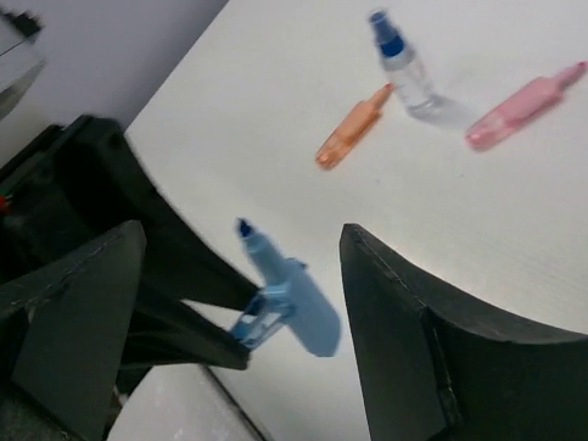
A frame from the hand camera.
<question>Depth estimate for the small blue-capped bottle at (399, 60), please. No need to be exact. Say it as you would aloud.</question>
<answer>sixteen inches</answer>
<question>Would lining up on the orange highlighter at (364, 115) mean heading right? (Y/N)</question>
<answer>Y</answer>
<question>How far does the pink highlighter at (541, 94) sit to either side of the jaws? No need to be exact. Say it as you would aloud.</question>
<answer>ten inches to the right</answer>
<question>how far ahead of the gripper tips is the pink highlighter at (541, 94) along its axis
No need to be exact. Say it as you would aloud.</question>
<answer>nine inches</answer>
